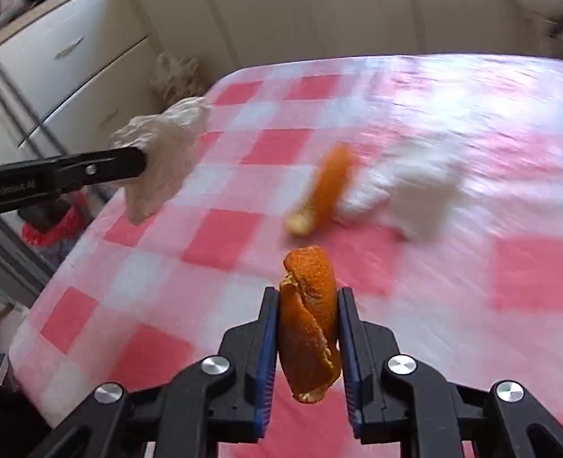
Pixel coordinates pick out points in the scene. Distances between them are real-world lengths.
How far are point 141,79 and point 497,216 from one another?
4.903 ft

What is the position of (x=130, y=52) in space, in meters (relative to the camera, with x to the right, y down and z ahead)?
(-0.650, -0.729, 1.247)

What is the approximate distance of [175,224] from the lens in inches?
11.76

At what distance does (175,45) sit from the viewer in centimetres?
132.1

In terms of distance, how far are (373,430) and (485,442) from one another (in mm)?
27

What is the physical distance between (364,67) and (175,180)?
295 mm

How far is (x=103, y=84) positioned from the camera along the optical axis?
46.01 inches

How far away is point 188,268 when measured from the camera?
25.8 centimetres

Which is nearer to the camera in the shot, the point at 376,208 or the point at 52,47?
the point at 376,208

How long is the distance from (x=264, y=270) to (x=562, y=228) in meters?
0.202

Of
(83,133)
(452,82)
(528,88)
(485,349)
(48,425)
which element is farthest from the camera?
(83,133)

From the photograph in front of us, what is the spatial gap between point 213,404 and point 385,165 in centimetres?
22.8

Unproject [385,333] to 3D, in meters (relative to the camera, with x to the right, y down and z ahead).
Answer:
(0.029, 0.030, 0.095)

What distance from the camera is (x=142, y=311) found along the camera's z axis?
0.242m

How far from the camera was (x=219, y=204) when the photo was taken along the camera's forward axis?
0.298 metres

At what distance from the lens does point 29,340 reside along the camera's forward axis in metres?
0.253

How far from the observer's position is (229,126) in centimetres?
38.6

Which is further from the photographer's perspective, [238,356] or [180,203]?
[180,203]

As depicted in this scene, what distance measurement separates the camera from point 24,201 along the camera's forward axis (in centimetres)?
12.3

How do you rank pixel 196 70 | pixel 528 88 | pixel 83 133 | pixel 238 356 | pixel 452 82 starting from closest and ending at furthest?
pixel 238 356, pixel 528 88, pixel 452 82, pixel 83 133, pixel 196 70

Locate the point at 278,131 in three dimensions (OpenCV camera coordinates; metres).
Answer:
(-0.004, -0.098, 0.346)

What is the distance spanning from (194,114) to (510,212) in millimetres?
208
